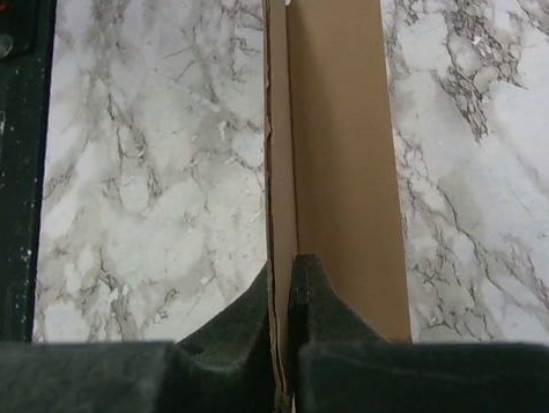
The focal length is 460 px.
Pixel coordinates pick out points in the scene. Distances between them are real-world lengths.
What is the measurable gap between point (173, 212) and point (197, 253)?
0.141 feet

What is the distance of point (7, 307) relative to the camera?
0.400 meters

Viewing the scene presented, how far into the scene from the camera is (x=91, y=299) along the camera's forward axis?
37.9cm

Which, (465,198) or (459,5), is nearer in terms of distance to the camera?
(465,198)

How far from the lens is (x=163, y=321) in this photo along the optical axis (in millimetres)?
355

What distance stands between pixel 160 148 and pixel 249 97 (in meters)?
0.090

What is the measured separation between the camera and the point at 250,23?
0.425 m

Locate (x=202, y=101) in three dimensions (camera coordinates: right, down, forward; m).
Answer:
(-0.063, -0.094, 0.411)

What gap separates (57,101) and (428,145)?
13.97 inches

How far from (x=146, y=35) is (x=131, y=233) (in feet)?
0.662

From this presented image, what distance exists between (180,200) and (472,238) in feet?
0.755

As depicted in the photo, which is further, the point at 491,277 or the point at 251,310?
the point at 491,277

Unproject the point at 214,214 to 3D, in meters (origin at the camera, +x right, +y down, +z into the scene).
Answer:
(-0.048, 0.006, 0.372)

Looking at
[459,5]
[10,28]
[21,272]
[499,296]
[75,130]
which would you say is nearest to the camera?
[499,296]

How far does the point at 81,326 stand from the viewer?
374mm

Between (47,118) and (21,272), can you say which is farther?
(47,118)

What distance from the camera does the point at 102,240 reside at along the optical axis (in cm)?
39.4

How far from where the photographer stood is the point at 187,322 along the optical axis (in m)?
0.349

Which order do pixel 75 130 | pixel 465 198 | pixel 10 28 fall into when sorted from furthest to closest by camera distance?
pixel 10 28, pixel 75 130, pixel 465 198

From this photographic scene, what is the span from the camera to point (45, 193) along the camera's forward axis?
1.400 ft

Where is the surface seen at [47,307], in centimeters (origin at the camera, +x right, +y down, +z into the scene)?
(-18.5, 8.3, 38.8)

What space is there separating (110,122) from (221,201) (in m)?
0.144

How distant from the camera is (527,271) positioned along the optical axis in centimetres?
29.1
